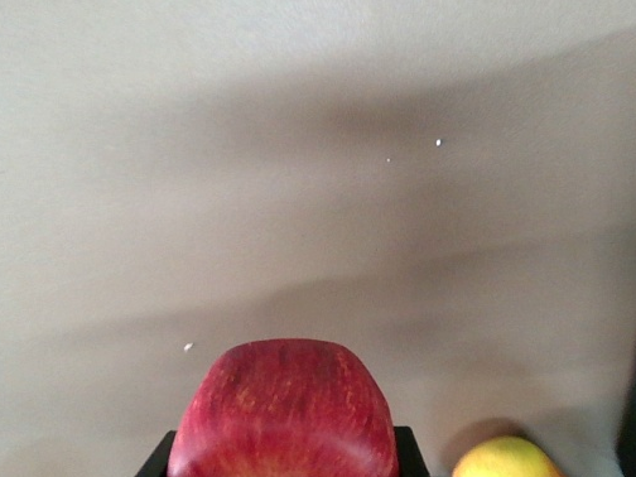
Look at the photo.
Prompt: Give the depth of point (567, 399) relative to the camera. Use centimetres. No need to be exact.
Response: 23

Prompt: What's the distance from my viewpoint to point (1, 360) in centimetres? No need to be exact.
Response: 24

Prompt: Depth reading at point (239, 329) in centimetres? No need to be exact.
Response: 22

